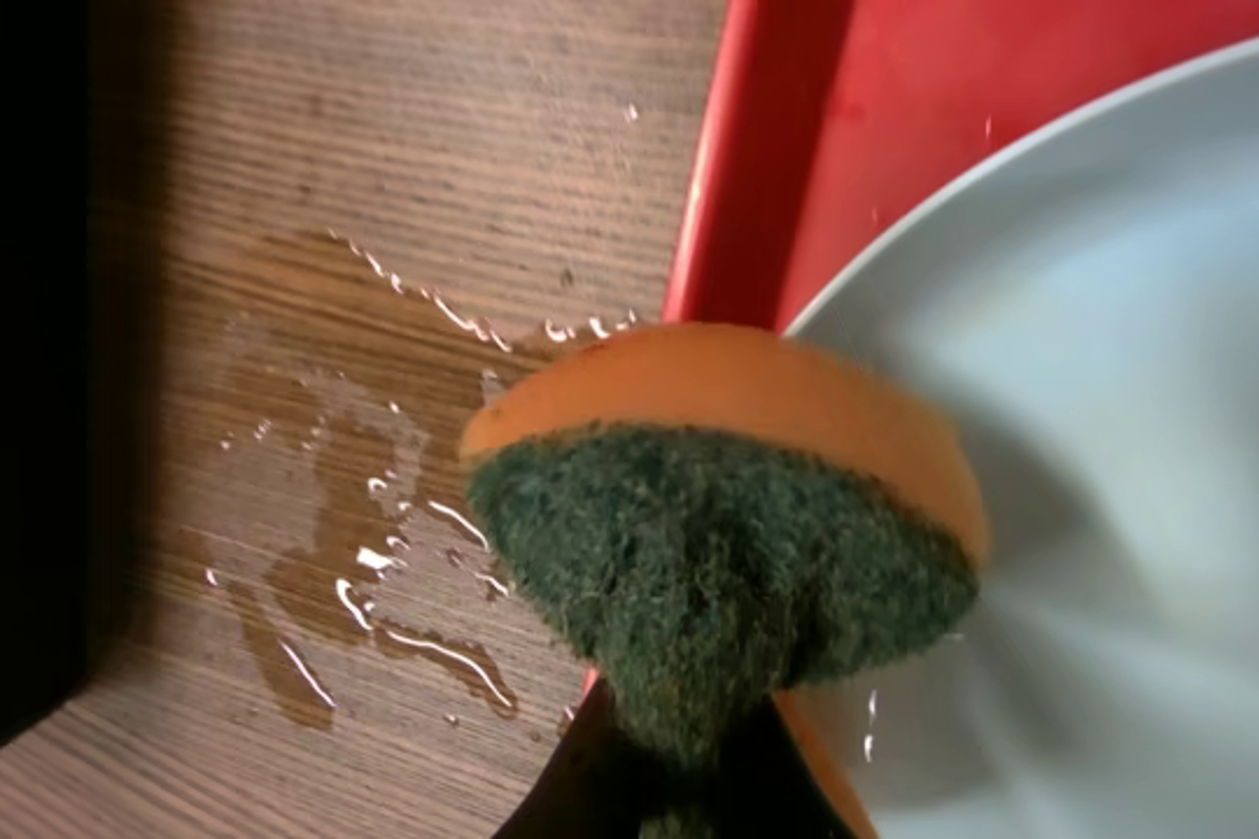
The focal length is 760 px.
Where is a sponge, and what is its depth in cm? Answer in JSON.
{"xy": [726, 504], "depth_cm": 7.3}
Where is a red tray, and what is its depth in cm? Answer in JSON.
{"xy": [873, 92], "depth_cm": 11.2}
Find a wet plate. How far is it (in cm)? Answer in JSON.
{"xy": [1145, 294], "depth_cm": 10.0}
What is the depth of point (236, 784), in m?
0.185
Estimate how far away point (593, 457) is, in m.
0.074
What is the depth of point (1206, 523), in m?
0.103
